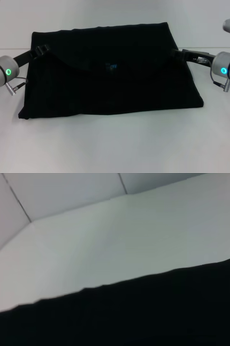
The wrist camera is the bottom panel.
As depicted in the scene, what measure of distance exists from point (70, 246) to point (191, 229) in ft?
1.084

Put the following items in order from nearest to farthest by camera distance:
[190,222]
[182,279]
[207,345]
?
[207,345], [182,279], [190,222]

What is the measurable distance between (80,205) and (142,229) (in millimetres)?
410

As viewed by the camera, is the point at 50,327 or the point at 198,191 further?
the point at 198,191

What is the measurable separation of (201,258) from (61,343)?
254mm

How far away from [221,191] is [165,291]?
348 millimetres

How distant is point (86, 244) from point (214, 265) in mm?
361

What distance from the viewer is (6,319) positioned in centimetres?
56.9

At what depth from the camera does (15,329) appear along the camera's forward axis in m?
0.526

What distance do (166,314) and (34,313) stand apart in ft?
0.877

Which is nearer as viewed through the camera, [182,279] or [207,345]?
[207,345]

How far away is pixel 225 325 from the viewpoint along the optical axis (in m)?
0.333

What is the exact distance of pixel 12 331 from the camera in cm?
52.3

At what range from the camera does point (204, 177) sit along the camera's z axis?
78.0 centimetres

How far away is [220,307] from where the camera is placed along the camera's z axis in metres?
0.359

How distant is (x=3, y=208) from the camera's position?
3.318 ft

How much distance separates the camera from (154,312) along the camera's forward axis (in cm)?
40.2

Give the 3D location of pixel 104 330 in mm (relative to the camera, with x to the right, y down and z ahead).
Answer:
(-15, 101, 415)

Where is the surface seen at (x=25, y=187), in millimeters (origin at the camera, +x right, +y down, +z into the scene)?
(-310, -249, 1028)

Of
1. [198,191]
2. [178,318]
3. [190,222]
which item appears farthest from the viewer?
[198,191]

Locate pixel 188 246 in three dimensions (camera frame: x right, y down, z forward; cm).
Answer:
(13.2, -2.4, 51.8)

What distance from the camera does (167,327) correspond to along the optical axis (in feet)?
1.208

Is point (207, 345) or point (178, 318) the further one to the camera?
point (178, 318)
